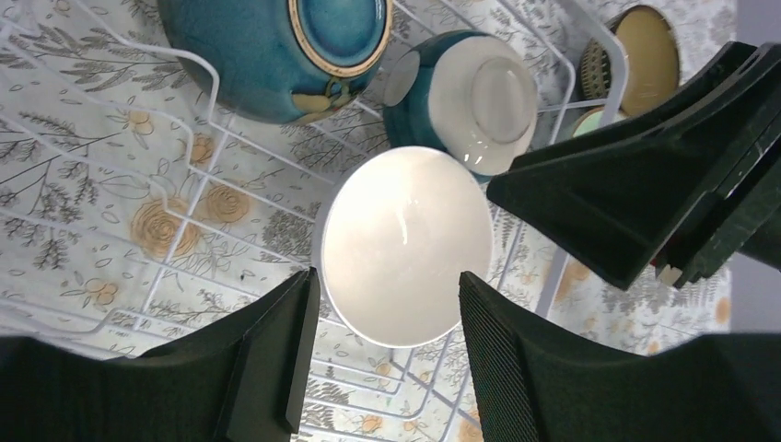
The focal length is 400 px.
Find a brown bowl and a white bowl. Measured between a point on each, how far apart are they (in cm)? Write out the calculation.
Brown bowl: at (641, 28), depth ≈ 37.7 cm
White bowl: at (405, 232), depth ≈ 23.9 cm
Gap across the image ≈ 30.3 cm
Depth gap = 37.7 - 23.9 = 13.8 cm
Distance = sqrt(gap across the image^2 + depth gap^2) = sqrt(30.3^2 + 13.8^2) = 33.3 cm
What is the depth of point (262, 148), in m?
0.250
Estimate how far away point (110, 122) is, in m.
0.237
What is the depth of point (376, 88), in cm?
31.3
